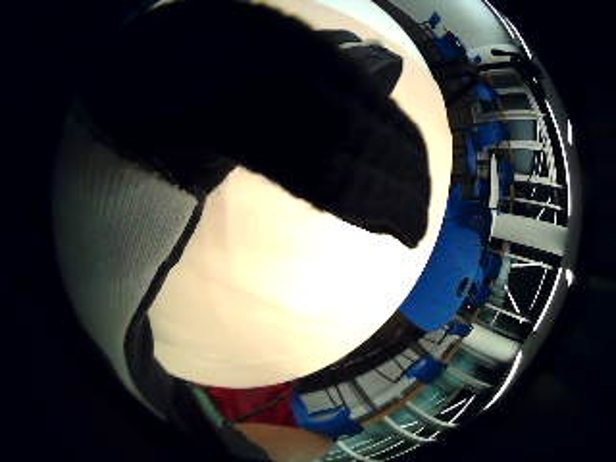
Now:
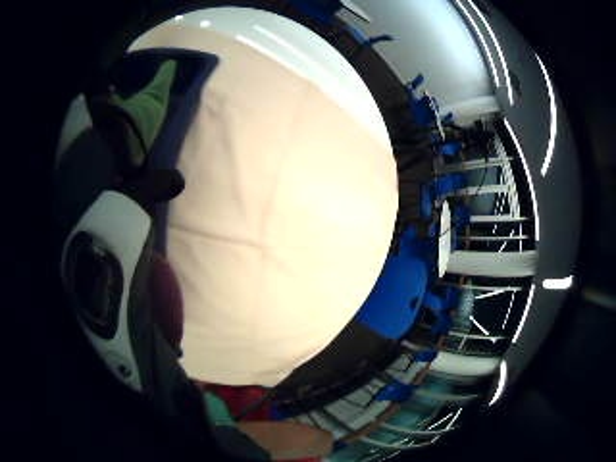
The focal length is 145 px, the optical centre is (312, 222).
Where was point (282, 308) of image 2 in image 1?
[267, 332]
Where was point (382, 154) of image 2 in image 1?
[419, 66]
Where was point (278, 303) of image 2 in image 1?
[258, 327]
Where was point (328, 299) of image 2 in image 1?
[347, 311]
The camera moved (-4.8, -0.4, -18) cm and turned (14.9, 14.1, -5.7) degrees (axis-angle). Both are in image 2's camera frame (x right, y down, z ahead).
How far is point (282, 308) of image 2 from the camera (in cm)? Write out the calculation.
Same point in image 1: (267, 332)
Lens distortion: too large to triangulate
Estimated depth ≈ 28.2 cm
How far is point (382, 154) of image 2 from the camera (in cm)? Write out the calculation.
Same point in image 1: (419, 66)
Lens distortion: too large to triangulate
Estimated depth ≈ 42.9 cm
